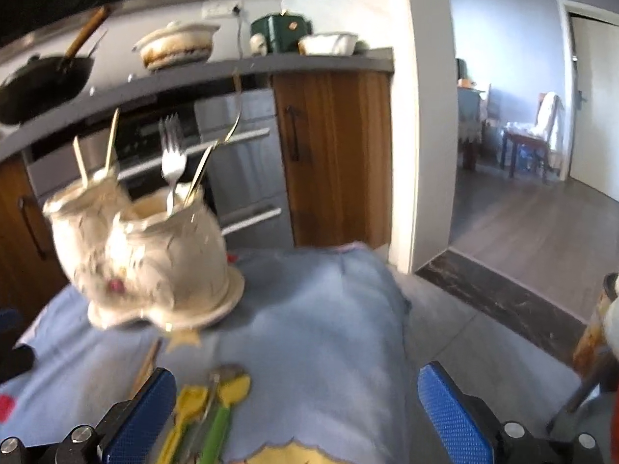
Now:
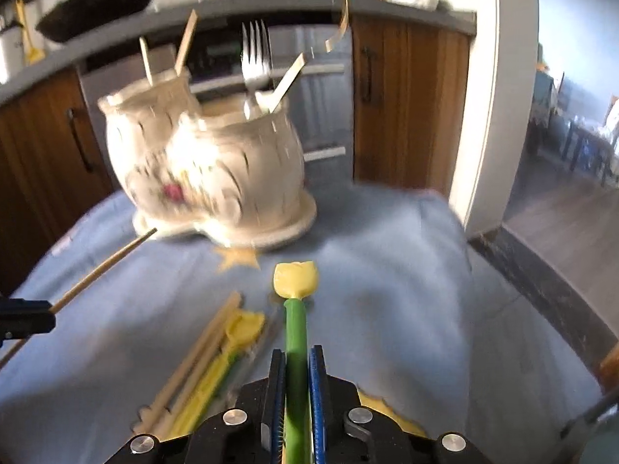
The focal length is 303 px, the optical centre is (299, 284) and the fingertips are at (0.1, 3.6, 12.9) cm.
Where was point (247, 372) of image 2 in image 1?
[200, 437]
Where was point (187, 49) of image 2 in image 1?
[112, 148]
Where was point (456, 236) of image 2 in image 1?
[379, 284]
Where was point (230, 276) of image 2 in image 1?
[177, 355]
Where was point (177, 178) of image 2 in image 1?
[117, 274]
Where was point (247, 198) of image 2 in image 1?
[177, 287]
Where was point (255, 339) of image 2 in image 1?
[202, 409]
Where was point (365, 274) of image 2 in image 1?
[293, 339]
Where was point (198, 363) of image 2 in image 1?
[158, 436]
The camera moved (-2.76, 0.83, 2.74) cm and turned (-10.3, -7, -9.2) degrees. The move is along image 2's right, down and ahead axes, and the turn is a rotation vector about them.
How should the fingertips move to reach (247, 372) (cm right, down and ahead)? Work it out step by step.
Same point in image 1: (200, 437)
Lens distortion: too large to triangulate
Estimated depth ≈ 17.6 cm
Right of the camera ≈ -3.1 cm
Down from the camera ≈ 5.3 cm
From the fingertips = (right, down, depth) − fingertips = (-3.1, 5.3, 17.6) − (0.1, 3.6, 12.9) = (-3.2, 1.7, 4.7) cm
Would closing now pinch that exact spot? no
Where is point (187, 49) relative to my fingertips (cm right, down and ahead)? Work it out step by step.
Same point in image 1: (112, 148)
Lens distortion: too large to triangulate
Estimated depth ≈ 18.9 cm
Right of the camera ≈ -9.6 cm
Down from the camera ≈ -20.3 cm
From the fingertips = (right, down, depth) − fingertips = (-9.6, -20.3, 18.9) − (0.1, 3.6, 12.9) = (-9.7, -23.9, 6.0) cm
Would closing now pinch that exact spot? no
